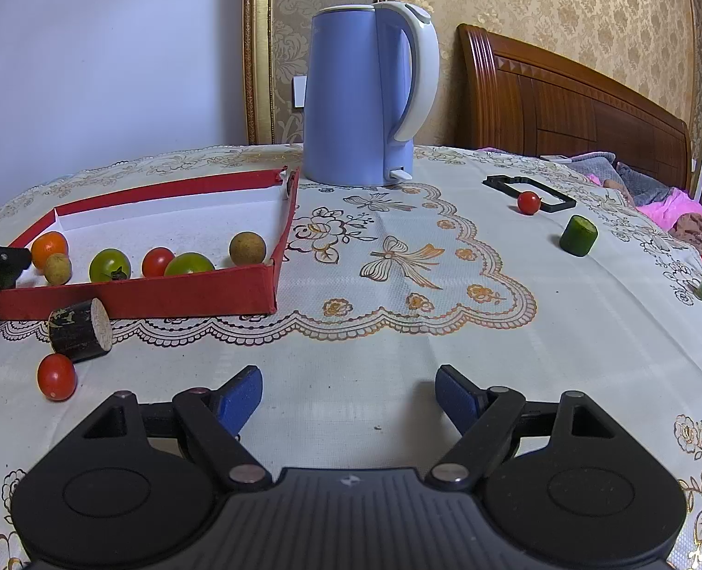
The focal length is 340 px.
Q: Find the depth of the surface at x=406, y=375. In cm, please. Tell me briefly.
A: Relative to the camera, the surface at x=406, y=375 sits at a depth of 16.6 cm.
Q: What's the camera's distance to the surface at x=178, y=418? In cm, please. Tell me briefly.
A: Relative to the camera, the surface at x=178, y=418 sits at a depth of 7.8 cm.
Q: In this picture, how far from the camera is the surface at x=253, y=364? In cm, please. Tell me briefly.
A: The distance from the camera to the surface at x=253, y=364 is 17.2 cm.
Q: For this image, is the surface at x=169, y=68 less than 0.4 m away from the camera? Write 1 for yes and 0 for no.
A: 0
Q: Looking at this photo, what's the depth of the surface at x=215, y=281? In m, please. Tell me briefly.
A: Along the camera's viewing axis, the surface at x=215, y=281 is 0.185 m out.
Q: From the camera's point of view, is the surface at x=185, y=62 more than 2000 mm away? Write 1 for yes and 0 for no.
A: 0
